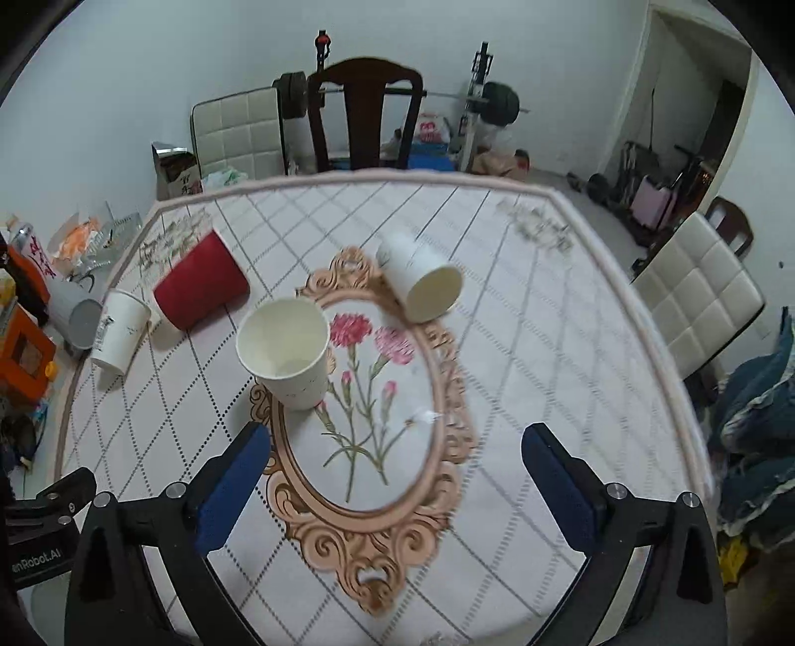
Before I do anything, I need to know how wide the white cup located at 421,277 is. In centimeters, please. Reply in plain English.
A gripper closing on the white cup located at 421,277 needs an opening of about 6.5 centimeters.
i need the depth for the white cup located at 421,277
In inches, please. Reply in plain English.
The depth of the white cup located at 421,277 is 11.6 inches.
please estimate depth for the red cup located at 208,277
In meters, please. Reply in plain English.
Looking through the camera, the red cup located at 208,277 is about 0.288 meters away.
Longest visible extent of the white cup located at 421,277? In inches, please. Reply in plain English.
A ruler laid along the white cup located at 421,277 would read about 4.3 inches.
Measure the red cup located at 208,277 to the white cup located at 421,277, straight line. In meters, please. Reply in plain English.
The segment joining the red cup located at 208,277 and the white cup located at 421,277 has a length of 0.231 meters.
